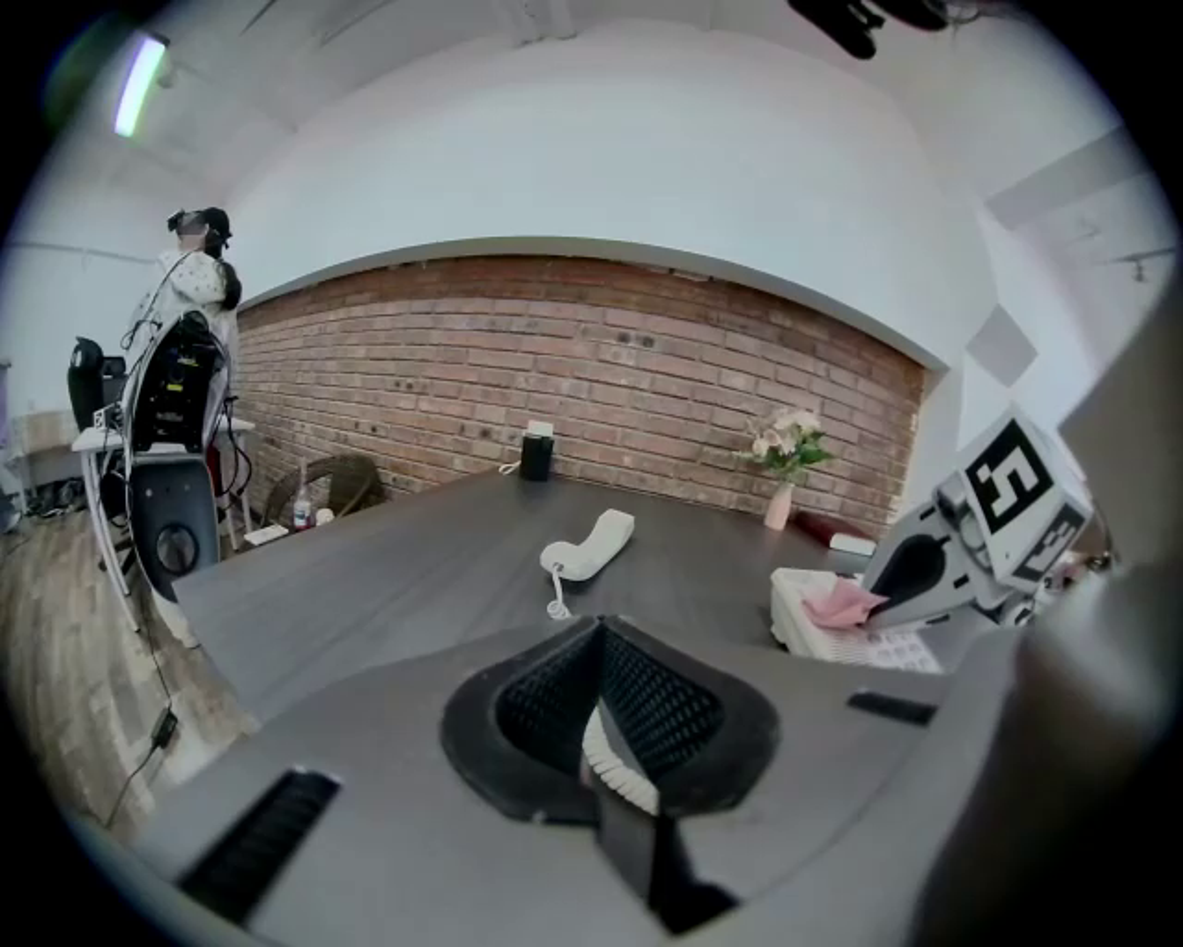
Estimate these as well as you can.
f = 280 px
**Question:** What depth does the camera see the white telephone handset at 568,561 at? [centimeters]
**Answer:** 26.8

